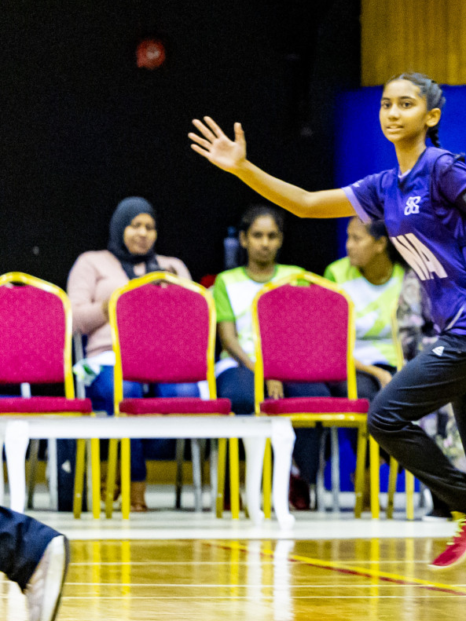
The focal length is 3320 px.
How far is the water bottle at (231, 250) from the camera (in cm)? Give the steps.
Opposite edges: (231, 226), (232, 268)
Actual span ≈ 28.7 cm
Apparent span = √((232 - 231)² + (268 - 226)²) = 42 px
Depth = focal length · actual span / apparent span = 3320 · 28.7 / 42 = 2268.7 cm
